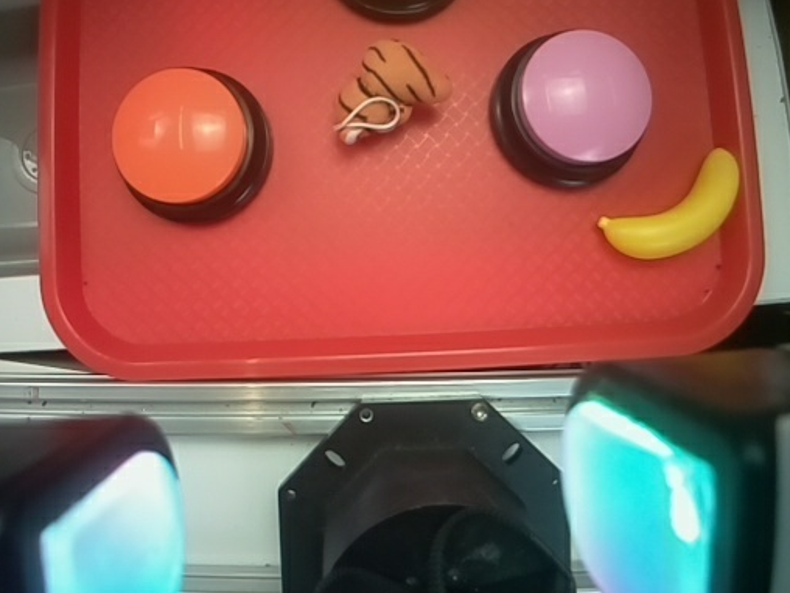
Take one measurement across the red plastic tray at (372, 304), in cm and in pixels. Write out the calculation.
Real span ≈ 41.1 cm
Edge pixels: (41, 131), (751, 131)
Span in the image = 751 - 41 = 710 px
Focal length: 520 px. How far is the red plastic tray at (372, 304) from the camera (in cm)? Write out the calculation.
Depth = focal length * real span / span in the image = 520 * 41.1 / 710 = 30.1 cm
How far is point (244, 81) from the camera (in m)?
0.295
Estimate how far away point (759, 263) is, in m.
0.282
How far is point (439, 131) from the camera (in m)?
0.296
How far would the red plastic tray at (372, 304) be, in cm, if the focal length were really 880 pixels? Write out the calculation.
Depth = focal length * real span / span in the image = 880 * 41.1 / 710 = 50.9 cm
